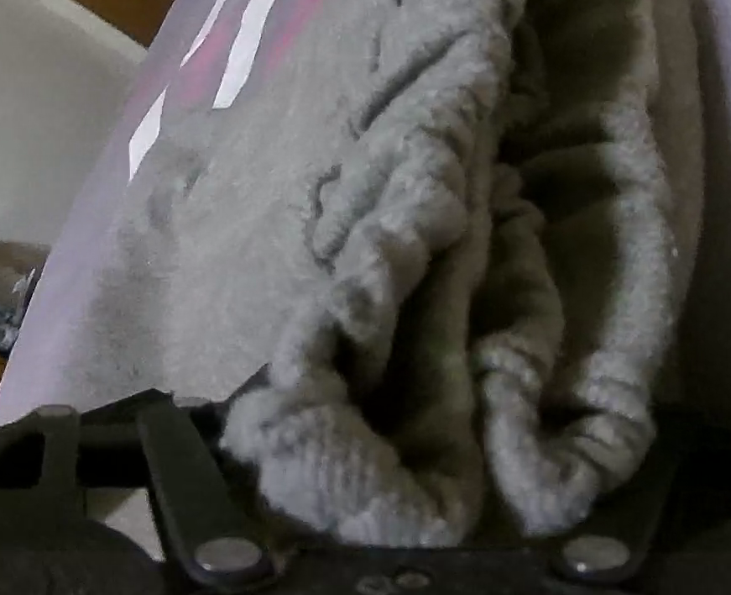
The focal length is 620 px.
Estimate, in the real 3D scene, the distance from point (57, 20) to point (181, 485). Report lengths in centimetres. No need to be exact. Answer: Around 287 centimeters
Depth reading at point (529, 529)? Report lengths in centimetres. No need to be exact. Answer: Around 7 centimeters
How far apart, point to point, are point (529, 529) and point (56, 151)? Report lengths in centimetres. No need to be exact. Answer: Around 260 centimeters
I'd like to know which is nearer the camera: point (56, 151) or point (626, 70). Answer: Point (626, 70)
